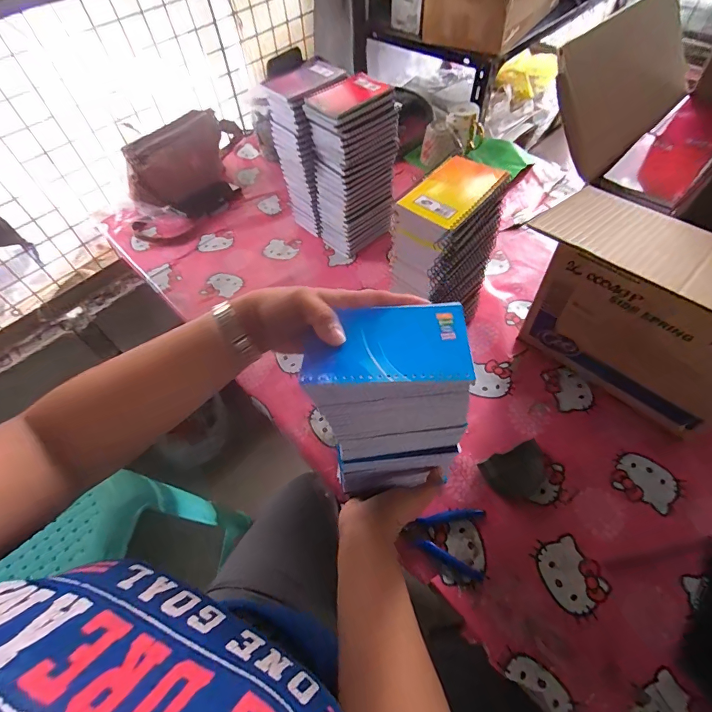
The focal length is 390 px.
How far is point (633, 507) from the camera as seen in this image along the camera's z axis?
52.7 cm

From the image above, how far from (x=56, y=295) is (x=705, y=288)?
1304 millimetres

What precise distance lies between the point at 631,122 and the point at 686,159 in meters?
0.14

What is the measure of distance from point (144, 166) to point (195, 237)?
7.11 inches

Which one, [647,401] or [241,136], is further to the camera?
[241,136]

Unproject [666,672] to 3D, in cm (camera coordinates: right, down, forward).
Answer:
(34.0, 34.7, 42.8)

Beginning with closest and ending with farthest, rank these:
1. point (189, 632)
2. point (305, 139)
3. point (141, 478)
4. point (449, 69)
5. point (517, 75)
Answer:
point (189, 632), point (305, 139), point (141, 478), point (517, 75), point (449, 69)

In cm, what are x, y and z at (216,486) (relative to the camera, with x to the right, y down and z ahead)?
(-44.1, 41.3, 123.1)

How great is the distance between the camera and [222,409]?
1290mm

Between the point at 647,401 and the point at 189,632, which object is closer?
the point at 189,632

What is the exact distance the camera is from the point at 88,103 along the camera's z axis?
2.852ft

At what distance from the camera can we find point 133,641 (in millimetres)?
230

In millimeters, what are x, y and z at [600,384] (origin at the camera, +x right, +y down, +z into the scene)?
(389, 45, 622)

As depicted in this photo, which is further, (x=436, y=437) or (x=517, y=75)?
(x=517, y=75)

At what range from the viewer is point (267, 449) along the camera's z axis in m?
1.27

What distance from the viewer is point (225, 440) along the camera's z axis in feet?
4.26

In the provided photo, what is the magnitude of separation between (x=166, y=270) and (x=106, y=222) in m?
0.25

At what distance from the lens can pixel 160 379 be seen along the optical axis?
13.70 inches

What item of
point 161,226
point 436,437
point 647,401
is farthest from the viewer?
point 161,226

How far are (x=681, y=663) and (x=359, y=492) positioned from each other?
0.40 m

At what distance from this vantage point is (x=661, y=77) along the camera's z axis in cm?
54.1

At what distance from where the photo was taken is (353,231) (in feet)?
2.61

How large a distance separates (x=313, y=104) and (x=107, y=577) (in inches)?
26.49
